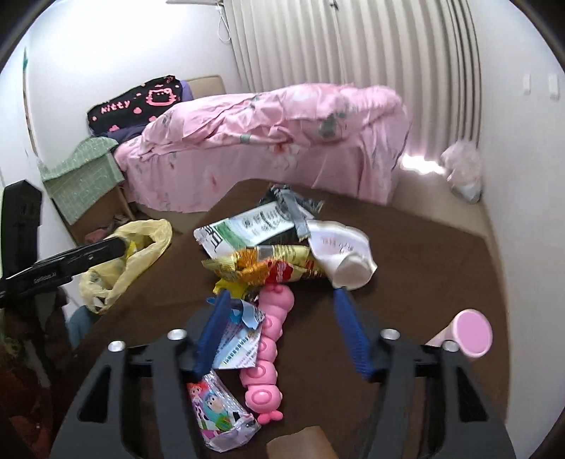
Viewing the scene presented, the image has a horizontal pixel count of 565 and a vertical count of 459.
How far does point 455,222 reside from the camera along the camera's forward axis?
1032 millimetres

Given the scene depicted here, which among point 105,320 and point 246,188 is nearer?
point 105,320

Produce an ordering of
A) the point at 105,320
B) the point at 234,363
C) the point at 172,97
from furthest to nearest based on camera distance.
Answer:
the point at 172,97
the point at 105,320
the point at 234,363

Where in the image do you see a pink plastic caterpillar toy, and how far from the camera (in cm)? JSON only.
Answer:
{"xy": [268, 349], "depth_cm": 17.8}

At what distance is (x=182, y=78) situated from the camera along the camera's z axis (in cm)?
174.1

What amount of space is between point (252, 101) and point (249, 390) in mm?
895

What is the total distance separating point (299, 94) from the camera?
1.344 feet

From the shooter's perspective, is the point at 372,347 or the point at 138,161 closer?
the point at 372,347

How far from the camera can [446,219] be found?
1069 mm

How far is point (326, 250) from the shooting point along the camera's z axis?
25.5 centimetres

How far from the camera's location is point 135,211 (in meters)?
1.670

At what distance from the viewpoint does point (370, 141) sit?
1.554ft

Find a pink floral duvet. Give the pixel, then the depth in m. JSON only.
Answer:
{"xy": [268, 119], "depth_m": 0.488}

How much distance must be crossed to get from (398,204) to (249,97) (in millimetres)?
1057

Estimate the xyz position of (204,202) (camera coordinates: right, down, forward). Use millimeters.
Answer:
(-315, -142, 834)

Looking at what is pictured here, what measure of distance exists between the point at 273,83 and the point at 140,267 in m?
2.625

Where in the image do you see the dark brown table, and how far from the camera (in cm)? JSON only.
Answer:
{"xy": [441, 254], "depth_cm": 28.2}

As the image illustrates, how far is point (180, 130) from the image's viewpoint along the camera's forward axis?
59.4cm

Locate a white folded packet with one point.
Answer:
(343, 250)

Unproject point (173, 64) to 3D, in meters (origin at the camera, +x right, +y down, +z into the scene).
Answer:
(-1.185, -1.877, 1.583)

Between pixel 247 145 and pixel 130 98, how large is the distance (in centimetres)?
182.1
